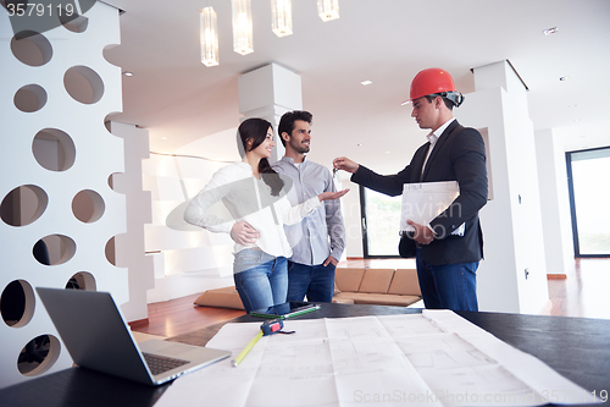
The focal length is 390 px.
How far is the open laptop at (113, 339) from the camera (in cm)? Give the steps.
Endpoints: (36, 288), (201, 368)
True size ≈ 31.4 cm
Size in the image = √((201 − 36)² + (368 − 288)²) = 183 px
Distance = focal length × true size ÷ size in the image = 390 × 31.4 ÷ 183 = 66.9 cm
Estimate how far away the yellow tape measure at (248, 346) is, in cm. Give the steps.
Endpoints: (262, 332), (232, 366)
True size ≈ 8.7 cm
Size in the image = √((262 − 232)² + (366 − 332)²) = 45 px
Distance = focal length × true size ÷ size in the image = 390 × 8.7 ÷ 45 = 75.4 cm
